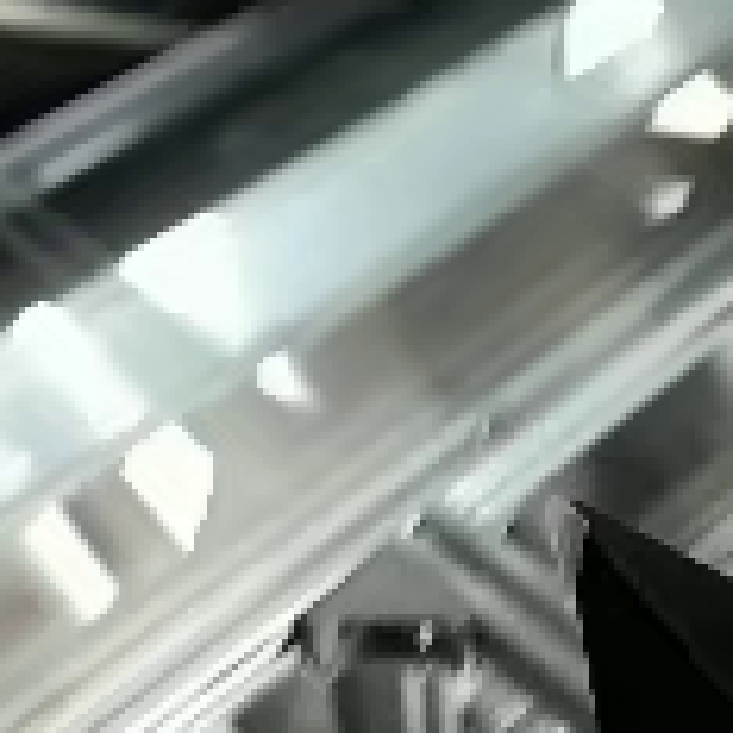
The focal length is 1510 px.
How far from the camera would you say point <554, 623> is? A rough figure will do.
15 inches
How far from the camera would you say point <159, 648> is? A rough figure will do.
14 inches
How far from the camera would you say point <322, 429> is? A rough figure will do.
14 inches
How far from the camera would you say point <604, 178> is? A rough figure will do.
15 inches
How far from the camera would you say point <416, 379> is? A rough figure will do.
15 inches
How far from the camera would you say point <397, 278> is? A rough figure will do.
14 inches
